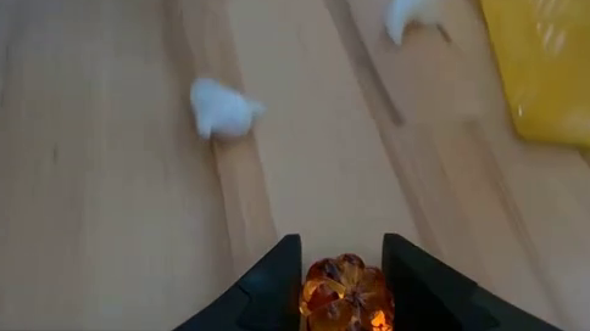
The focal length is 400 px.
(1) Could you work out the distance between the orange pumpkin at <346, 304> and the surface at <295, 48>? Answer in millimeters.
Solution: 108 mm
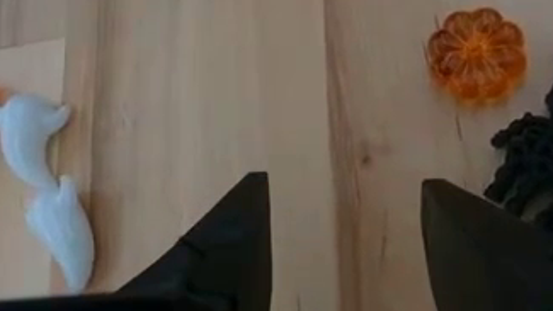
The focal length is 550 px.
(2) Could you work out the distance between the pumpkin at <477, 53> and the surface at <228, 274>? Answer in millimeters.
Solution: 86 mm
